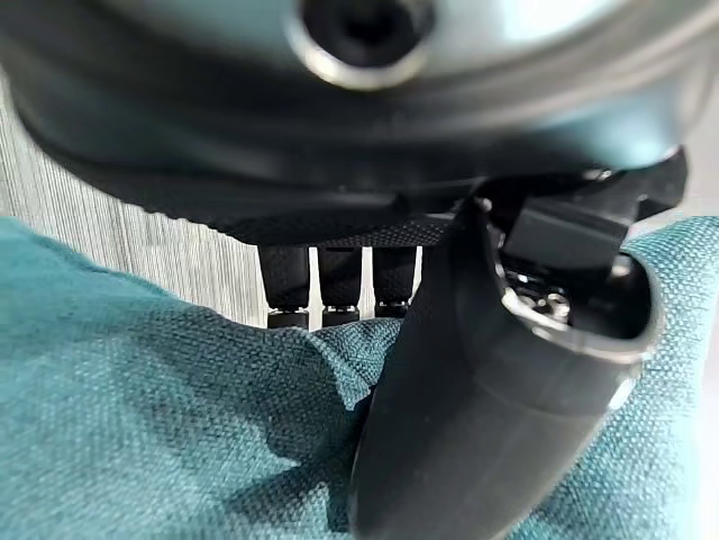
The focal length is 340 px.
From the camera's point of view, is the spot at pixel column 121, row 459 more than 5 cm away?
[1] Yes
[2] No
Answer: [1] Yes
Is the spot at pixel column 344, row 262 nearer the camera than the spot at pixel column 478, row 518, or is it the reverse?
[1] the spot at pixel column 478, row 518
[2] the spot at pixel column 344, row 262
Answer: [1] the spot at pixel column 478, row 518
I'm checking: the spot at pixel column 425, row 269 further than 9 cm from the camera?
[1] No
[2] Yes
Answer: [1] No
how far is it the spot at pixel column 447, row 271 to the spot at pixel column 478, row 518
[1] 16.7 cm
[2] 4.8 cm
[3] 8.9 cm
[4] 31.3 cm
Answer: [2] 4.8 cm
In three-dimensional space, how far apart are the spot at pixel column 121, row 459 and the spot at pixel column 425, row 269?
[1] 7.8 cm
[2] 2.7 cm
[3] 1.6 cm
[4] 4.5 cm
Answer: [1] 7.8 cm
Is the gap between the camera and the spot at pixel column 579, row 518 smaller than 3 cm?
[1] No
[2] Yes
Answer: [1] No
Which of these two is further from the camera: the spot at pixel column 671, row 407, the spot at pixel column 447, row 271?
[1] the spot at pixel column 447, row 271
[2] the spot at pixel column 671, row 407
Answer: [2] the spot at pixel column 671, row 407
